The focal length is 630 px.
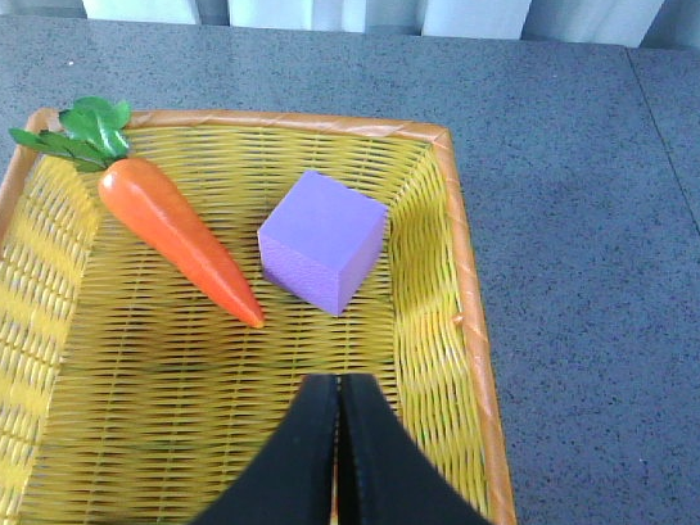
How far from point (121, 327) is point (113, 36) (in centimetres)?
30.9

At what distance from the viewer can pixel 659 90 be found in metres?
0.597

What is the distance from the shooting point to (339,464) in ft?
0.324

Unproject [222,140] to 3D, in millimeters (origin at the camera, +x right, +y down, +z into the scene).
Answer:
(-89, -85, 442)

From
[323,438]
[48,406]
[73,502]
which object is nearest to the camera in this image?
[323,438]

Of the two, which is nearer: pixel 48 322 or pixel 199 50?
pixel 48 322

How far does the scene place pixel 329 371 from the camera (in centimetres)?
40.7

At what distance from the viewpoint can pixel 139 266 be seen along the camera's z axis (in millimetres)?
435

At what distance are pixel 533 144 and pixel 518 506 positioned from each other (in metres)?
0.301

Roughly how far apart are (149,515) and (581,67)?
0.527m

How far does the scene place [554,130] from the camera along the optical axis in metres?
0.557

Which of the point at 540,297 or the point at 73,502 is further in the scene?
the point at 540,297

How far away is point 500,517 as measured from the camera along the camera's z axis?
0.309 metres

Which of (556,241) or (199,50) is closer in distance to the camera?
(556,241)

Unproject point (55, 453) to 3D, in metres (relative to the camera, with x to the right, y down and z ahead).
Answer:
(-0.170, 0.111, 0.365)

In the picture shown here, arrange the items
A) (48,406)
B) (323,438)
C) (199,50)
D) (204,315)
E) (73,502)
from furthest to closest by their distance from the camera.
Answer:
1. (199,50)
2. (204,315)
3. (48,406)
4. (73,502)
5. (323,438)

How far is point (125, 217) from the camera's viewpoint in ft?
1.337

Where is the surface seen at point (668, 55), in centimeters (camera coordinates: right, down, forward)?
(30.9, -20.0, 62.7)

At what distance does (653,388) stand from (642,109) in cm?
27.4

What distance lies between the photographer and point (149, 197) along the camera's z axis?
403 mm

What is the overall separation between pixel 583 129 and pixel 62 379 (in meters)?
0.459

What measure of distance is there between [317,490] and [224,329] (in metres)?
0.351

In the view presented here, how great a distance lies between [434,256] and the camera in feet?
1.351
